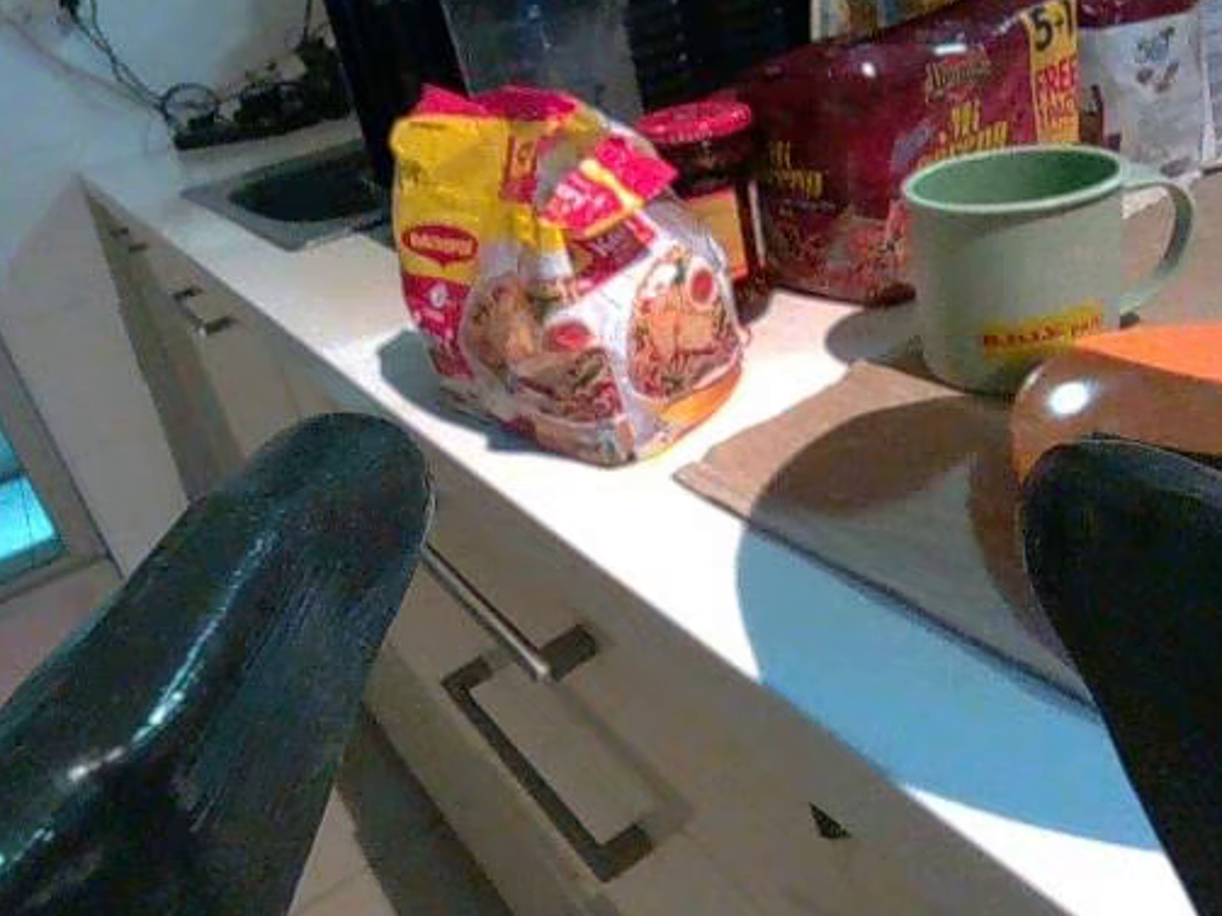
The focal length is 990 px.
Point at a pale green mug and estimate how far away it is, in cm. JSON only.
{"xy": [1021, 266], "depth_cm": 35.9}
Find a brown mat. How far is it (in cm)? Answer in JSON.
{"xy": [926, 523], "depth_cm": 32.1}
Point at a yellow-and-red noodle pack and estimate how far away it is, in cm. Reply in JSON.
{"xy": [564, 290], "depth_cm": 36.4}
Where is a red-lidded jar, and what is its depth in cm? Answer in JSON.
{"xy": [703, 181], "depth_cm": 47.2}
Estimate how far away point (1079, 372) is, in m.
0.367
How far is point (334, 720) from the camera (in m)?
0.080
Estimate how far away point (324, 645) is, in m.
0.077
